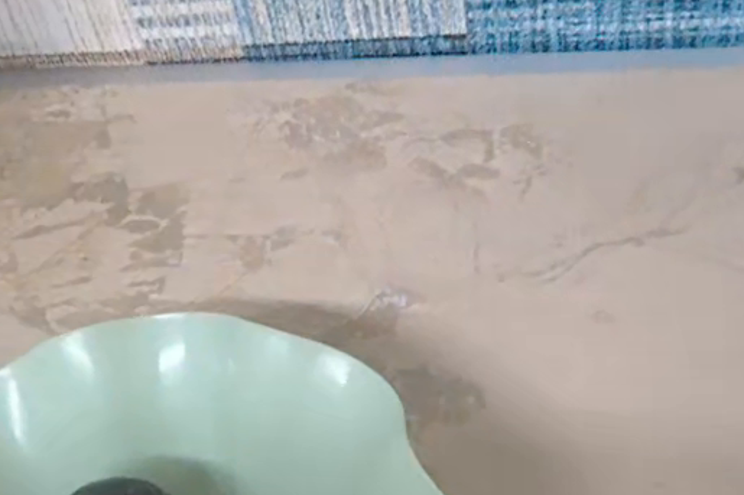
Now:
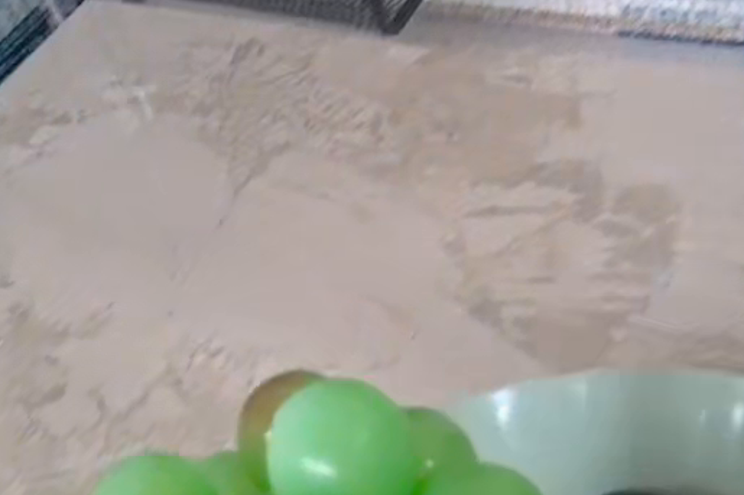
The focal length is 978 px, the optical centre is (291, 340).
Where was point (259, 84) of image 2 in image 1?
out of view
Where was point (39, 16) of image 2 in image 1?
out of view
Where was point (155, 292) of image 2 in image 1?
out of view
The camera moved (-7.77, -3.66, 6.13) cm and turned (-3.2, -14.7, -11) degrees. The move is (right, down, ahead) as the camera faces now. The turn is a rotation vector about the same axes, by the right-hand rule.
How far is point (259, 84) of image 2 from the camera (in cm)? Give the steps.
Match in image 1: out of view, so can't triangulate
Depth ≈ 58.1 cm
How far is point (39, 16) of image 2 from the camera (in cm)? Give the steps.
Match in image 1: out of view, so can't triangulate
Depth ≈ 78.3 cm
